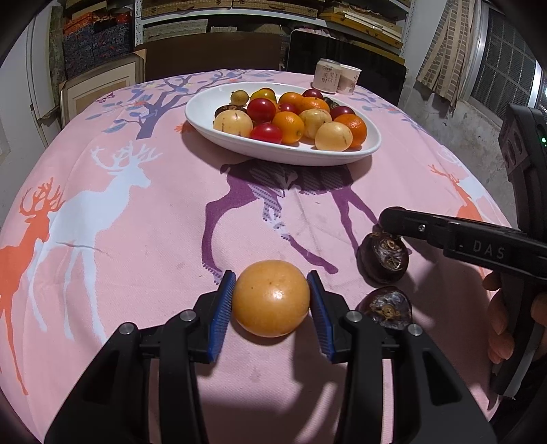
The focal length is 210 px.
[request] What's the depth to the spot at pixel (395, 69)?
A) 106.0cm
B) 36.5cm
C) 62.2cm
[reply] A)
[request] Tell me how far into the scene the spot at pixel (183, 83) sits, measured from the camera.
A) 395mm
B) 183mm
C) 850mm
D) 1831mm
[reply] A)
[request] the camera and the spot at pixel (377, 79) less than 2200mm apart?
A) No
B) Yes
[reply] B)
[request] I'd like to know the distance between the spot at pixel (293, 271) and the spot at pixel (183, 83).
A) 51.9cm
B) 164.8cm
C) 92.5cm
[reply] A)
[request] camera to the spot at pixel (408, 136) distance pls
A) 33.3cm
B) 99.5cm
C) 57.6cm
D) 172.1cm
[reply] A)
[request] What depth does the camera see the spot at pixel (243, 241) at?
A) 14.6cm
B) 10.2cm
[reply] A)
